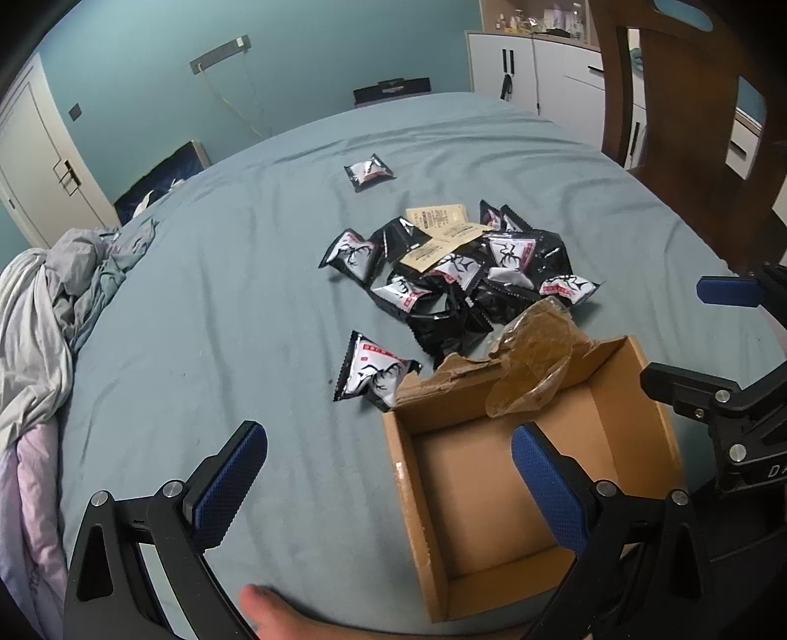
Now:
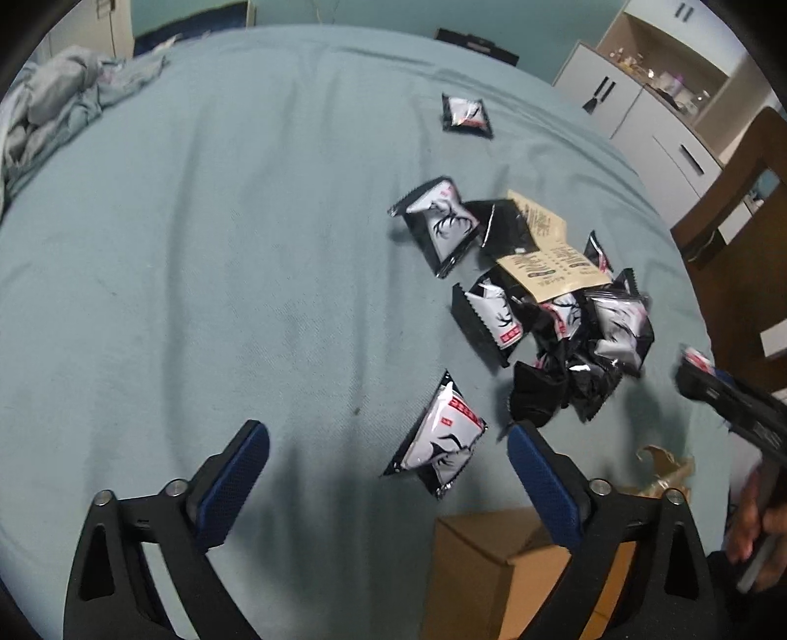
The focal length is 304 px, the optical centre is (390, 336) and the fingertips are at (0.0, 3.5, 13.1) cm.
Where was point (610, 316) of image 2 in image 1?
[501, 249]
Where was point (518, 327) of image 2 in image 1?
[416, 293]
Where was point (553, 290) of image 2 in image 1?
[432, 259]
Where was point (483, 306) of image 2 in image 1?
[385, 292]
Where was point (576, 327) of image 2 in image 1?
[475, 268]
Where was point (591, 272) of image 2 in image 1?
[469, 232]
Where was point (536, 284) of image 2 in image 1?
[420, 262]
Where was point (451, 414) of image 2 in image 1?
[366, 353]
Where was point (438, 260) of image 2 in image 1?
[360, 280]
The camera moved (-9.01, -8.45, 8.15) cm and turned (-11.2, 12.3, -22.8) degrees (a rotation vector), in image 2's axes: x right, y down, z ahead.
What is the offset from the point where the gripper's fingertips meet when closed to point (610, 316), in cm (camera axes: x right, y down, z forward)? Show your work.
In image 1: (501, 249)
Lens distortion: too large to triangulate
Depth by eye ≈ 18.7 cm
Right of the camera ≈ 16.7 cm
Down from the camera ≈ -1.5 cm
Offset = (right, down, depth) − fingertips = (16.7, -1.5, 18.7) − (0.0, 3.5, 13.1) = (16.7, -5.0, 5.6) cm
Is that point where the fingertips would close? no
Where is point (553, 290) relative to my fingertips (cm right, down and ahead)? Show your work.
In image 1: (432, 259)
Lens distortion: too large to triangulate
Depth by eye ≈ 18.7 cm
Right of the camera ≈ 11.2 cm
Down from the camera ≈ -3.2 cm
Offset = (right, down, depth) − fingertips = (11.2, -3.2, 18.7) − (0.0, 3.5, 13.1) = (11.2, -6.7, 5.6) cm
Is that point where the fingertips would close? no
